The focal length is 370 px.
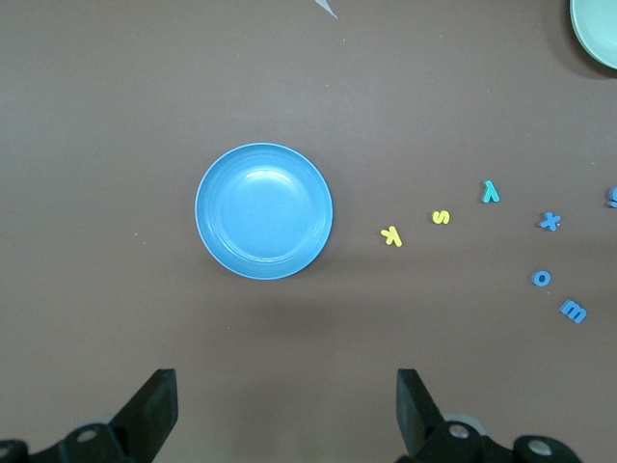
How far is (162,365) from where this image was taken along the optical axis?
1.977ft

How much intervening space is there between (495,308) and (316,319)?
0.921ft

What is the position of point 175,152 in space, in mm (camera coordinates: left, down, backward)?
(199, -122, -548)

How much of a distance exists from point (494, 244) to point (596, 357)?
0.846 ft

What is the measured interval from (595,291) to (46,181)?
0.858m

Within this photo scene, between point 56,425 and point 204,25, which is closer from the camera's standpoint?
point 204,25

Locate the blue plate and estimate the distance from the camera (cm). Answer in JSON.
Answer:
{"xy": [262, 211], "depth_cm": 55.3}

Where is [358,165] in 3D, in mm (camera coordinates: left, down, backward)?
(-68, -103, -549)

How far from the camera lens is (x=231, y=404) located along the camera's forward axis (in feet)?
2.012

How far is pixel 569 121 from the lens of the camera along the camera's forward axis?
0.537 meters

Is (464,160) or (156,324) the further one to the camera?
(156,324)

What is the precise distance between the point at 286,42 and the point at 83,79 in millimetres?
297

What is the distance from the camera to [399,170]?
550 mm

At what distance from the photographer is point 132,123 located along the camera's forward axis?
1.775ft

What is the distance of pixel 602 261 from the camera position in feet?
1.871

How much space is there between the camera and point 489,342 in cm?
59.3

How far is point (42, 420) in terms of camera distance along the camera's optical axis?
2.033 ft

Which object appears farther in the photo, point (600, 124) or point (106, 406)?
point (106, 406)
